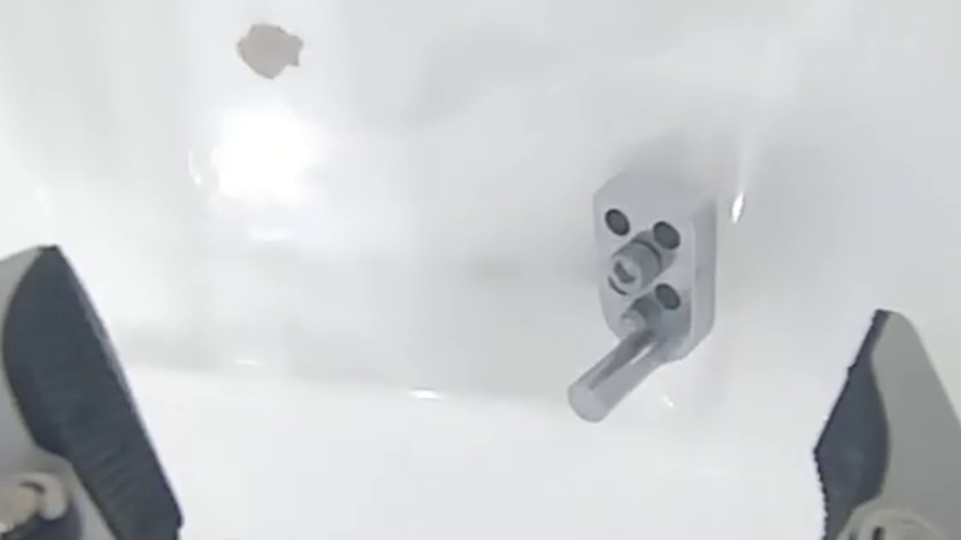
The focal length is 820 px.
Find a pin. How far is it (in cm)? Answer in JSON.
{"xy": [651, 288], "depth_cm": 18.7}
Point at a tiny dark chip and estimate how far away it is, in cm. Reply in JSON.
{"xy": [271, 54], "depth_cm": 17.4}
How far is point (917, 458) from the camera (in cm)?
9.4
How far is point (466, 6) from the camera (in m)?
0.17
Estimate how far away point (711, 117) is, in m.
0.17
